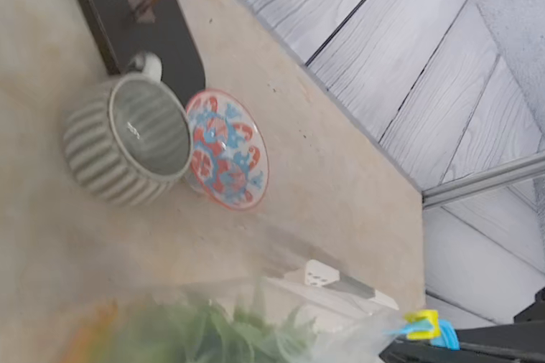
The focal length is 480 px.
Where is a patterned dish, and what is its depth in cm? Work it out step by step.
Position in the image: (226, 173)
Opposite edges: (226, 206), (228, 94)
Size in the image = √((228 − 226)² + (206 − 94)²) = 112 px
Actual size ≈ 11.4 cm
Depth = focal length × actual size ÷ size in the image = 480 × 11.4 ÷ 112 = 48.9 cm
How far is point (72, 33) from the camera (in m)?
0.44
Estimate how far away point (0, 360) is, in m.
0.34
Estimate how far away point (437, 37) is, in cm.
74.1
